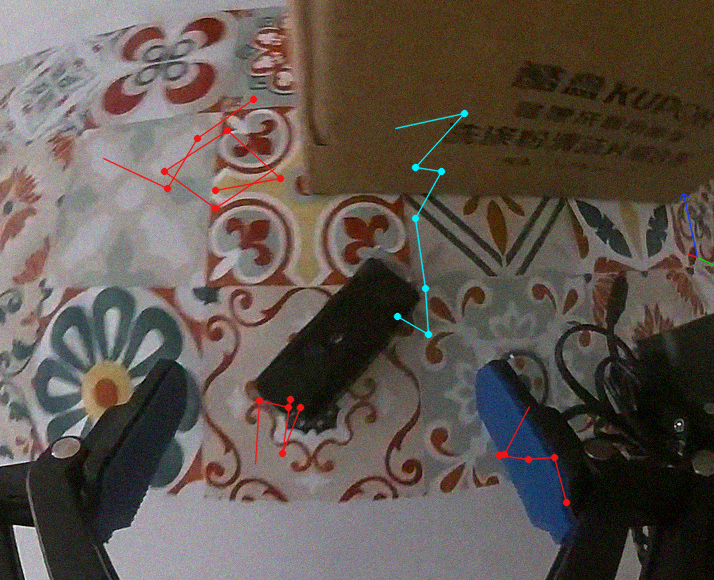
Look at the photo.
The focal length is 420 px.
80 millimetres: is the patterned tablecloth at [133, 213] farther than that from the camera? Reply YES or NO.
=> YES.
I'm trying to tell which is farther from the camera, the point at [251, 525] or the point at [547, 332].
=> The point at [547, 332].
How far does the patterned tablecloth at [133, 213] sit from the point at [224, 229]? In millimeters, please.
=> 51 millimetres.
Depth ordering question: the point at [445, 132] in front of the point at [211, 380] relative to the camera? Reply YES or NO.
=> YES.
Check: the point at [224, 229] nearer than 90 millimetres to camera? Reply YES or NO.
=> NO.
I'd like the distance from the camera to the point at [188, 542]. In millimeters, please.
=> 143 millimetres.
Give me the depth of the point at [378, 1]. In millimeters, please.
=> 84 millimetres.
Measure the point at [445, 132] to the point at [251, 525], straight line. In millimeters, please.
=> 173 millimetres.
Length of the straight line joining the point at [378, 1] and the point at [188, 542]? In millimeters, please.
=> 206 millimetres.
